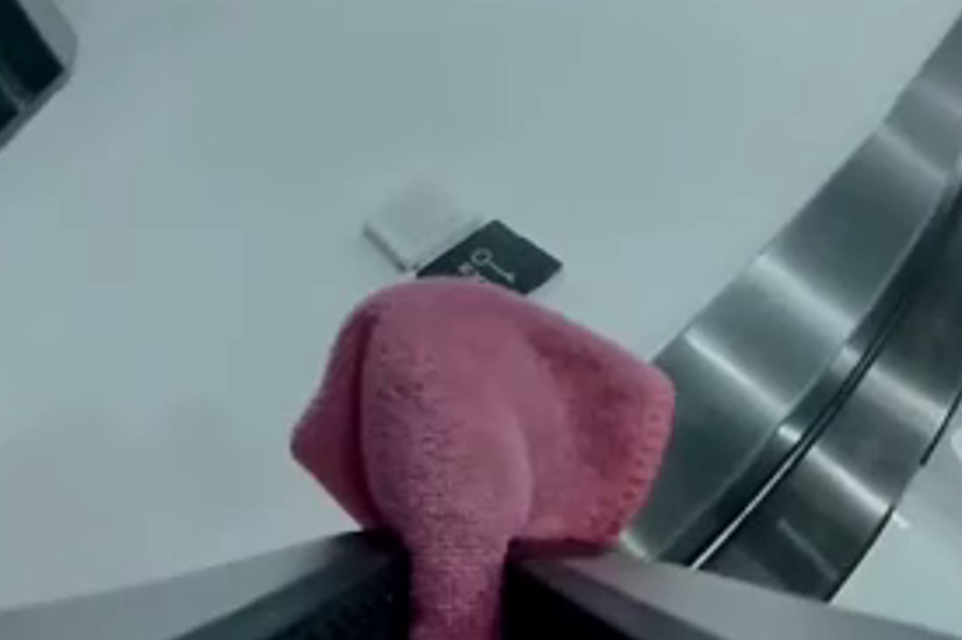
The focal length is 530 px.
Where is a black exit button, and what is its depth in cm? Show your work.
Pixel: (494, 257)
Edge pixels: (452, 247), (561, 269)
Apparent size = sqrt((561 - 452)^2 + (269 - 247)^2) = 111 px
Physical size ≈ 8.9 cm
Depth = focal length * physical size / apparent size = 530 * 8.9 / 111 = 42.5 cm
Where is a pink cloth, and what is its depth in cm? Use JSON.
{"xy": [470, 424], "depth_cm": 10.4}
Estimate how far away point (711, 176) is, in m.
0.401
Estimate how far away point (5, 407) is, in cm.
45.5
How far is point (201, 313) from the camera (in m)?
0.462
